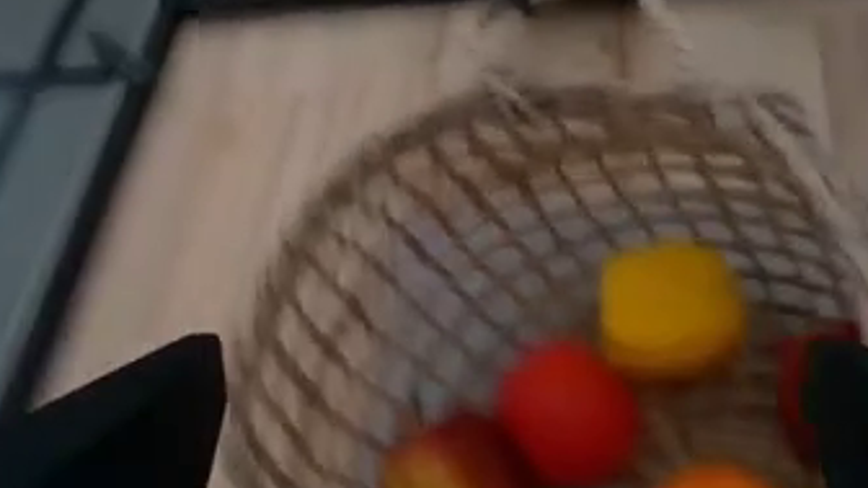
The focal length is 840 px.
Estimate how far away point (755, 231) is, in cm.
47.0
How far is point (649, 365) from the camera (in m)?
0.442
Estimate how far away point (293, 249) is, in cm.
37.4
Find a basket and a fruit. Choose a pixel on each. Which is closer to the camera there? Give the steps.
Basket: pixel (455, 236), depth ≈ 47.7 cm
Fruit: pixel (564, 393), depth ≈ 42.2 cm
Depths: 42.2 < 47.7
Closer to the camera: fruit
